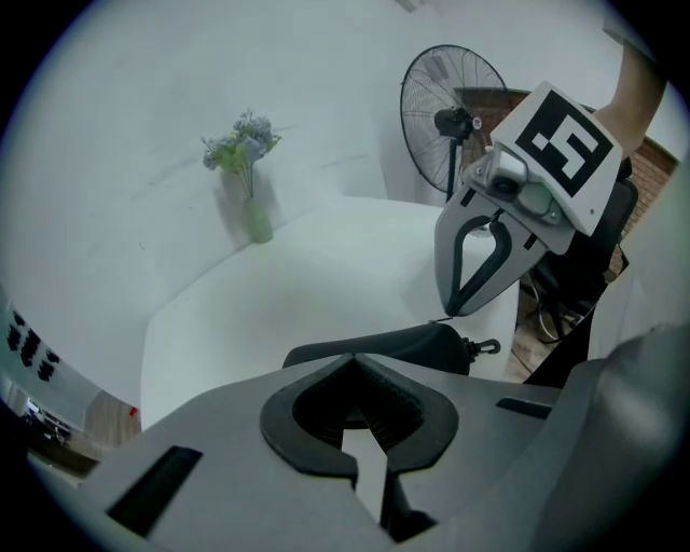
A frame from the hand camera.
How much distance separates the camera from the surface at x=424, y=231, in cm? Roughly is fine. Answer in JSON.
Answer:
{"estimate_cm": 33}
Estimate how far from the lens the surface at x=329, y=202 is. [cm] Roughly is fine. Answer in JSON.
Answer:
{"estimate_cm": 59}
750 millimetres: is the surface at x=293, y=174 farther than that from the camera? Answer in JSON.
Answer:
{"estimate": false}
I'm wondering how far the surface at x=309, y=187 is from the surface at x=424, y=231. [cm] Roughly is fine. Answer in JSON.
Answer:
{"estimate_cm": 41}
